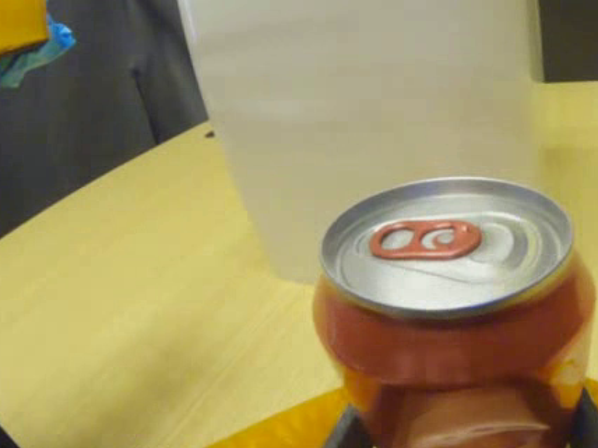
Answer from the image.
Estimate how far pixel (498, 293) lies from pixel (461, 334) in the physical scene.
about 0.011 m
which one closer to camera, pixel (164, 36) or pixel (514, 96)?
pixel (514, 96)
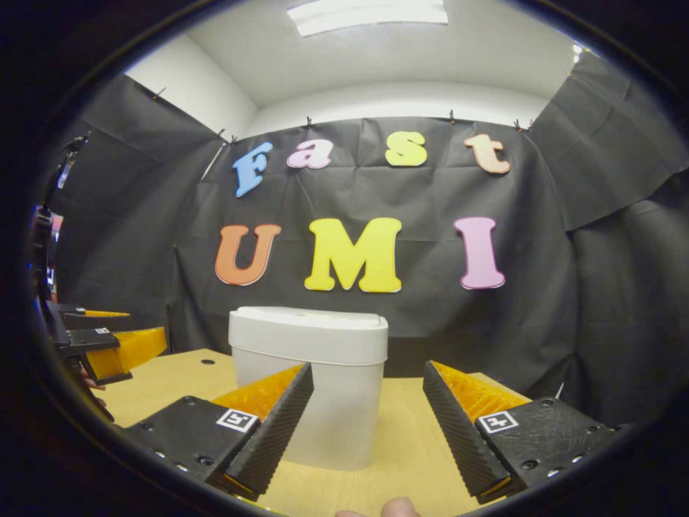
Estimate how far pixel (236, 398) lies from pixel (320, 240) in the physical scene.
about 0.798 m
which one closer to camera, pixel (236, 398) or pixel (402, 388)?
pixel (236, 398)
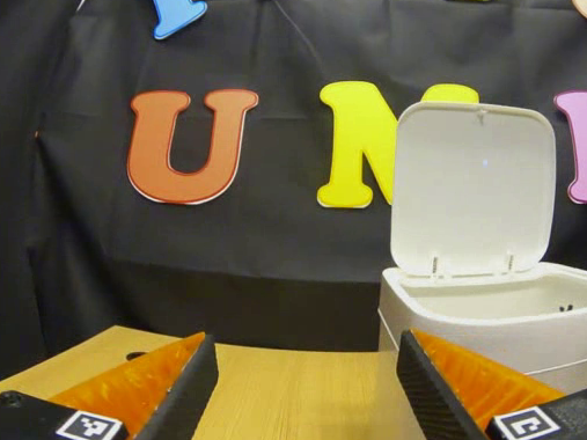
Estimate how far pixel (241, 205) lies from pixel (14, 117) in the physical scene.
about 0.570 m
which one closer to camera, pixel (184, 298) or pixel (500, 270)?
pixel (500, 270)
